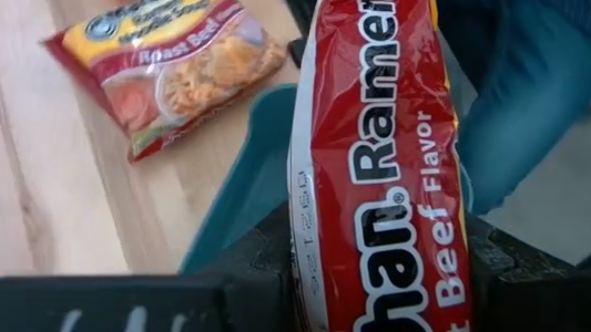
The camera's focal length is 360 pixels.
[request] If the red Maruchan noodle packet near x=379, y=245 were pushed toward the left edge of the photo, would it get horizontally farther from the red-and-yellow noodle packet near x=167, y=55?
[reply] No.
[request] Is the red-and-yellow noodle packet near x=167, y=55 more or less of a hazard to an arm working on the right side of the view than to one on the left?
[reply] Less.
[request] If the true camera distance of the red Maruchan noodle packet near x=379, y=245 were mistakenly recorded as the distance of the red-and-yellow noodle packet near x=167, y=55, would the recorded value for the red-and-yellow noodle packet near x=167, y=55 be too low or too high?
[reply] Too low.
